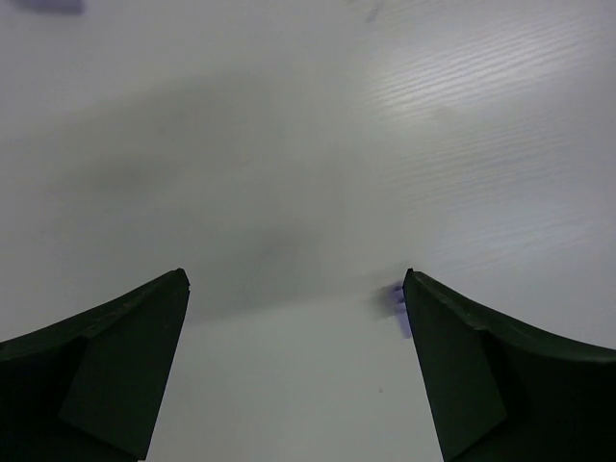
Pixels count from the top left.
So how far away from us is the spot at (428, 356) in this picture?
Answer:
0.122 metres
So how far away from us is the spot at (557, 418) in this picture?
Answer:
0.060 metres
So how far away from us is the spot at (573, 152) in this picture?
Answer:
0.231 metres
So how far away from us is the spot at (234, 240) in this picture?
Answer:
0.256 metres
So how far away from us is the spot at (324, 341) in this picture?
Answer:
0.279 metres
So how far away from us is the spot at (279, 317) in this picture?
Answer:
0.274 metres
